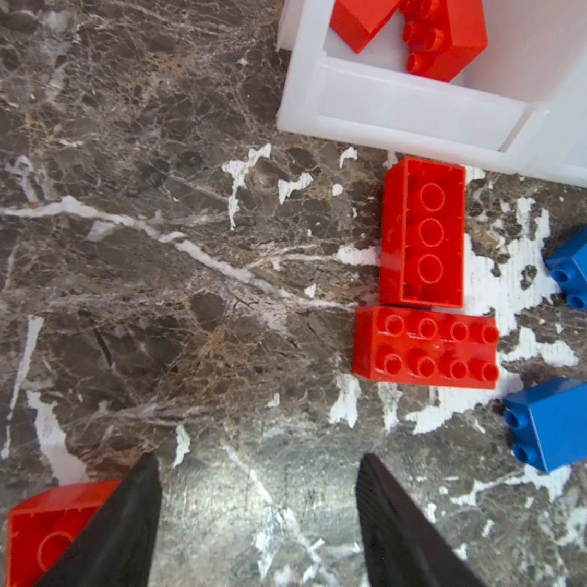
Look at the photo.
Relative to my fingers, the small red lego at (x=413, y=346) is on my right.
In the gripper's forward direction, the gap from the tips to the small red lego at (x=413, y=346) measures 3 in.
